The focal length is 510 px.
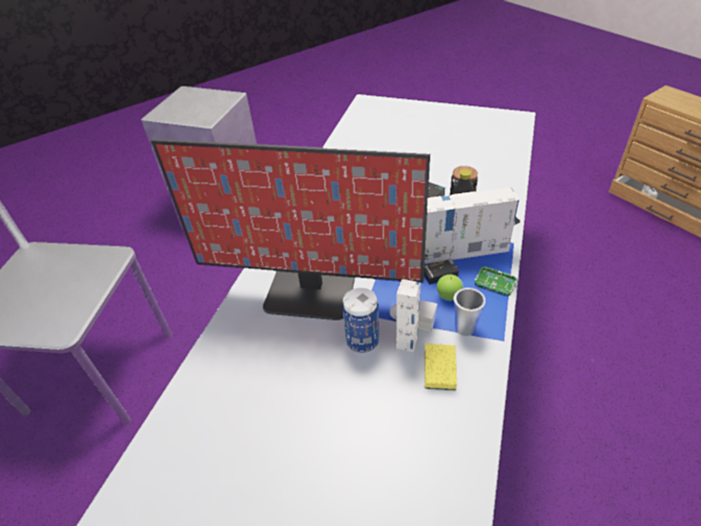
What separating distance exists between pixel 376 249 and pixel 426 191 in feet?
0.677

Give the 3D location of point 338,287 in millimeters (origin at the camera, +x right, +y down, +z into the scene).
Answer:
(-31, 64, 1343)

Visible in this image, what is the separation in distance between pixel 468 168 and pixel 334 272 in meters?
0.549

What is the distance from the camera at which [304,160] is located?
1.055 meters

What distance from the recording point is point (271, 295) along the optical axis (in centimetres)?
133.5

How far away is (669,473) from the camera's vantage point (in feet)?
5.156

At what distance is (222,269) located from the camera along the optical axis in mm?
2366

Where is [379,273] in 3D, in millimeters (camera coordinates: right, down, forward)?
(71, 27, 1247)

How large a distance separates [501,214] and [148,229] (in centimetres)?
191.2

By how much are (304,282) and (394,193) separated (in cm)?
38.8

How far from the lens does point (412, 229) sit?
1131mm

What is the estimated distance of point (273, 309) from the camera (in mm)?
1301

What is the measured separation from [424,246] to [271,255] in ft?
1.238

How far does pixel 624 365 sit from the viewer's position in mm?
1864

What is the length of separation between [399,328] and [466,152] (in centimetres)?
89.7

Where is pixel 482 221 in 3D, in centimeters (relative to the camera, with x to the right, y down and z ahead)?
(34.7, -10.8, 132.6)

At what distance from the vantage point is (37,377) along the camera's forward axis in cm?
199.4

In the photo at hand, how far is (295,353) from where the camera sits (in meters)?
1.210
